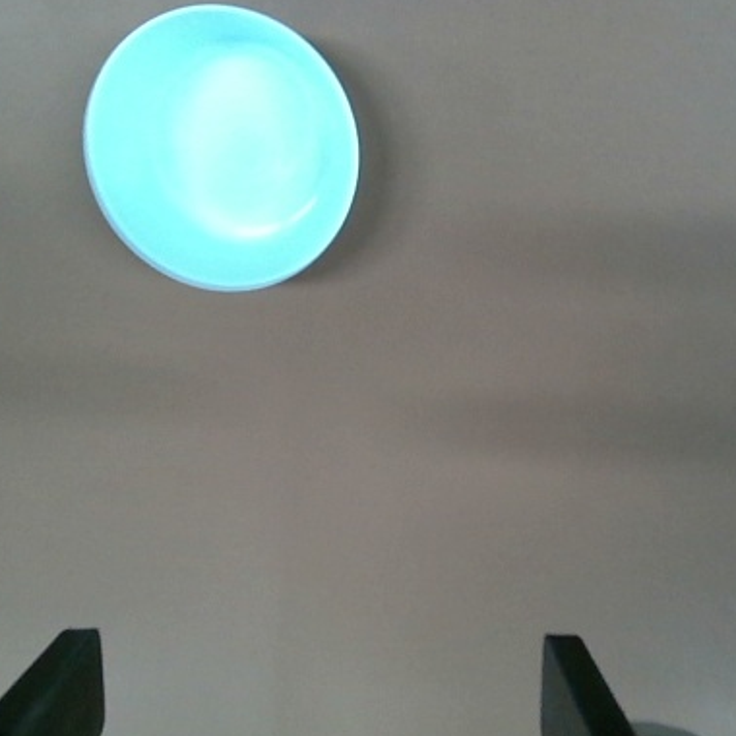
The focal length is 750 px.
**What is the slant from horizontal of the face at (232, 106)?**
Approximately 6°

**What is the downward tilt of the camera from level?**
Approximately 69°

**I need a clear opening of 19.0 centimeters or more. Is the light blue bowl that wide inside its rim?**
Nope

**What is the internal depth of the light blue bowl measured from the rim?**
Approximately 3.6 centimeters

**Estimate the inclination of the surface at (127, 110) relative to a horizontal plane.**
Approximately 50°

